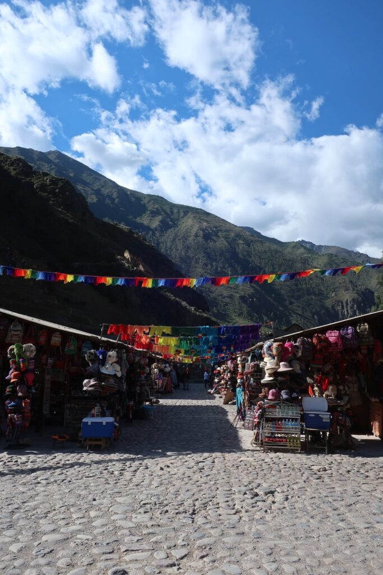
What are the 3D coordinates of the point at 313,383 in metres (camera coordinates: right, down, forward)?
(3.36, 2.63, 12.21)

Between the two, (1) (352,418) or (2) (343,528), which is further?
(1) (352,418)

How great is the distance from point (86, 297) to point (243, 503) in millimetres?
44101

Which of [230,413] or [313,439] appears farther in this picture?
[230,413]

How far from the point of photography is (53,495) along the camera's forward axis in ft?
20.5

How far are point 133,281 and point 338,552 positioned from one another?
38.1 feet

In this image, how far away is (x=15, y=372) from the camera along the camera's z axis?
9797 millimetres

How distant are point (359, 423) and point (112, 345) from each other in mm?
7515

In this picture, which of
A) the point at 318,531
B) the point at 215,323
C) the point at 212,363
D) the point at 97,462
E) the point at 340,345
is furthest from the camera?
the point at 215,323

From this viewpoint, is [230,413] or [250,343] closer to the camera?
[230,413]

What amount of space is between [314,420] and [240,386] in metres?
6.51

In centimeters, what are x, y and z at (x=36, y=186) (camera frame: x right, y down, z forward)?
(-2262, -1471, 6488)

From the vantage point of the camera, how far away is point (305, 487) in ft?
22.4

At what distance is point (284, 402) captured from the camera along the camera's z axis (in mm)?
10047

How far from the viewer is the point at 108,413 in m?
11.4

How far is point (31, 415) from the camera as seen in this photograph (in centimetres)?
1120

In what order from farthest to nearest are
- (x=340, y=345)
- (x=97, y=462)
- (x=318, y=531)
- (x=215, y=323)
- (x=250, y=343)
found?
1. (x=215, y=323)
2. (x=250, y=343)
3. (x=340, y=345)
4. (x=97, y=462)
5. (x=318, y=531)

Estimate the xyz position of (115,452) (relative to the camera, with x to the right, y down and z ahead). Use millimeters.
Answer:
(-1642, 3555, 9555)

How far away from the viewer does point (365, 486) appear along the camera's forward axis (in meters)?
6.89

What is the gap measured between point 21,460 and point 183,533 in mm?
4865

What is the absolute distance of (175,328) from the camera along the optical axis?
1983cm

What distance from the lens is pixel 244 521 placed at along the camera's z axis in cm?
525

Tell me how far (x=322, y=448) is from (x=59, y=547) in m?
7.09
